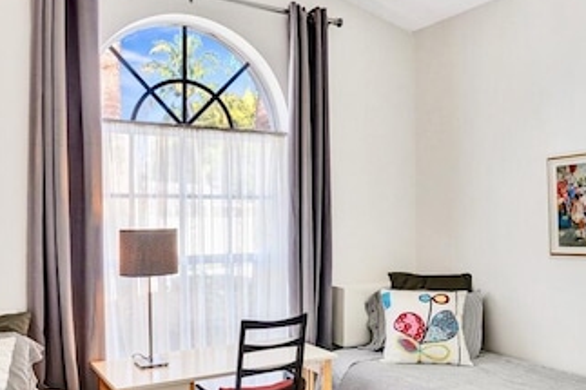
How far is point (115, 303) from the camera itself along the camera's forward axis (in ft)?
10.1

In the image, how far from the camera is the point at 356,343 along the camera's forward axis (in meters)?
3.69

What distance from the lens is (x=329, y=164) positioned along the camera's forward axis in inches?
147

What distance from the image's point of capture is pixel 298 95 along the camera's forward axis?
11.9ft

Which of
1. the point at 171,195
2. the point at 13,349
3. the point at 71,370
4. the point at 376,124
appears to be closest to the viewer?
the point at 13,349

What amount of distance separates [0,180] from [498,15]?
9.78 ft

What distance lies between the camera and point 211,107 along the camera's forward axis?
11.6 ft

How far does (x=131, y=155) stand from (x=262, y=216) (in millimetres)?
885

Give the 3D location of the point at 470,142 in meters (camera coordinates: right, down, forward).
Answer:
(1.11, -0.33, 3.81)

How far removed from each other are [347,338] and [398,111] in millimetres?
1611

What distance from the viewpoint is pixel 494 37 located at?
12.1 ft

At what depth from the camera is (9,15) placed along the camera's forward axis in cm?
286

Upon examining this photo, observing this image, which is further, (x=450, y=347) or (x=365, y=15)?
(x=365, y=15)

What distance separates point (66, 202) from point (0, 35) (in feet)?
2.90

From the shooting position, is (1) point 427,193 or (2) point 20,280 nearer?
(2) point 20,280

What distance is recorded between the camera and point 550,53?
3.37 m

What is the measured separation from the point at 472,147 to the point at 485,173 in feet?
0.63

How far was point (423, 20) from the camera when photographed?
4.11 m

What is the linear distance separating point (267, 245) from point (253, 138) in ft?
2.17

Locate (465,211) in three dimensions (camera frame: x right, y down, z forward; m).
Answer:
(1.09, 0.11, 3.83)

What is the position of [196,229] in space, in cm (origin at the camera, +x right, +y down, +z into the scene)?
(-56, 20, 335)

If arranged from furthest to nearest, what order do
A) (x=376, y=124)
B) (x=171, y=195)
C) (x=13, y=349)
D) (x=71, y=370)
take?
(x=376, y=124)
(x=171, y=195)
(x=71, y=370)
(x=13, y=349)

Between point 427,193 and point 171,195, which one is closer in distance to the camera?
point 171,195
